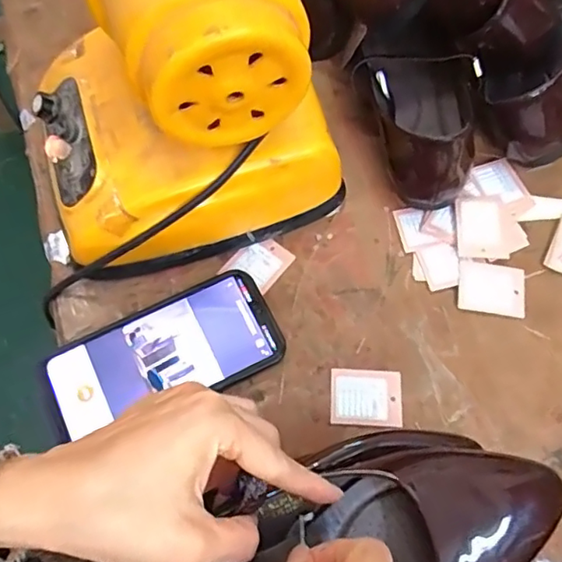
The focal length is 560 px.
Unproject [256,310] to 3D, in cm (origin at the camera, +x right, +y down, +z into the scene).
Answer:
(-1.8, 2.2, 41.4)

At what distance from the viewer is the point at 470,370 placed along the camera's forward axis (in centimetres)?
40.6

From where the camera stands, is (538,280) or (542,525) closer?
(542,525)

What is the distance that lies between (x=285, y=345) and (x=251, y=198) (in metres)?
0.109

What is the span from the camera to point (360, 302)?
16.82 inches

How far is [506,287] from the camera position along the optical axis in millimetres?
428

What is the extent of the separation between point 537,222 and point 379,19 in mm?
200

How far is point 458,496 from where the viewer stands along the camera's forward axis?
28.8cm

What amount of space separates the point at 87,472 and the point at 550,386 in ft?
1.057

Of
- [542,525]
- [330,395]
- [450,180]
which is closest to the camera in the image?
[542,525]

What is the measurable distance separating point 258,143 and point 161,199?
0.244ft

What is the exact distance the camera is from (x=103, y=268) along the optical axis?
40.5 centimetres

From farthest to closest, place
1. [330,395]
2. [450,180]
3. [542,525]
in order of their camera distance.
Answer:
[450,180] → [330,395] → [542,525]

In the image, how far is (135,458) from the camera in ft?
0.771

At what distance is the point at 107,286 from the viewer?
427 mm

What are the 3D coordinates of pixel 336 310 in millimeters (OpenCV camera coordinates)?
(42, 23, 425)

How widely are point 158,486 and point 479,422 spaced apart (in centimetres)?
25.0

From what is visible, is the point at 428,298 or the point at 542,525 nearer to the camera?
the point at 542,525

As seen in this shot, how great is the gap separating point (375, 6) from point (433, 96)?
99mm

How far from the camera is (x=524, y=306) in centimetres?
42.4

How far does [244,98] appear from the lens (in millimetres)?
321

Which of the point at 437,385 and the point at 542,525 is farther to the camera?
the point at 437,385

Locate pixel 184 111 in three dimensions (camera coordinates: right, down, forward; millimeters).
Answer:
(-55, -96, 318)
